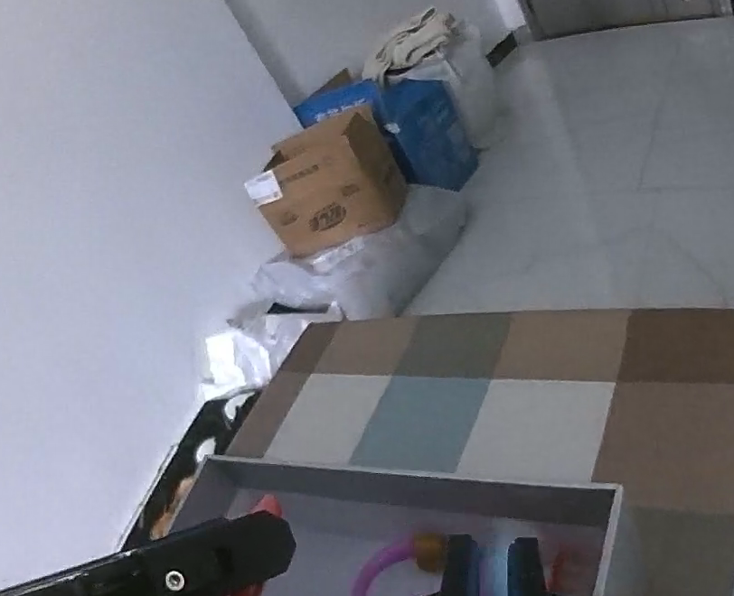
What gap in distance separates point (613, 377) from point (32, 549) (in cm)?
101.3

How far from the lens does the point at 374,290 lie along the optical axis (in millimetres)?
1071

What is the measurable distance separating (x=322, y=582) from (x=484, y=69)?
1.491 meters

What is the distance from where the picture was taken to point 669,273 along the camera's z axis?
0.837 meters

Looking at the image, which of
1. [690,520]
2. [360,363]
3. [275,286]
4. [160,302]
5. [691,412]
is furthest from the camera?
[275,286]

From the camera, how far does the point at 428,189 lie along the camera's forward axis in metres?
1.247

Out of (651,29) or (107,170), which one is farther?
(651,29)

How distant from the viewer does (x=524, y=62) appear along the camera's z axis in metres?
2.044

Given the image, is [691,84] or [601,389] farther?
[691,84]

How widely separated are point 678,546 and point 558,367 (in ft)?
0.361

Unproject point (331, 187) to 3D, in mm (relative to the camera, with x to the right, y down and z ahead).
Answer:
(-77, -222, 1109)

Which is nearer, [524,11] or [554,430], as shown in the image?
[554,430]

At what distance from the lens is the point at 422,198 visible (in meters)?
1.213

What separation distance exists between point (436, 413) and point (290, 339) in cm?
85.7

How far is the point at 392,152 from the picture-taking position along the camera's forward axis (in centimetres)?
126.2

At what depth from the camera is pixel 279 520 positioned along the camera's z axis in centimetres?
14.6

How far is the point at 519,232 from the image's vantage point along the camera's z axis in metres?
1.133

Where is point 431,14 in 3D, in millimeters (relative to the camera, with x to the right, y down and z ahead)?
(123, -736, 1303)

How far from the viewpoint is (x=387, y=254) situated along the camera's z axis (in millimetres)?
1096

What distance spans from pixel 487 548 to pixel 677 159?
3.860ft

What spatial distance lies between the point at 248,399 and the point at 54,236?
49.6 cm

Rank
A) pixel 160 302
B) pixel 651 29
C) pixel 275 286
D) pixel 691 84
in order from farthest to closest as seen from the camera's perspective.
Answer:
pixel 651 29 > pixel 691 84 > pixel 275 286 > pixel 160 302

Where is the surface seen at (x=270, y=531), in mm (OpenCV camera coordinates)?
(-29, 62, 143)
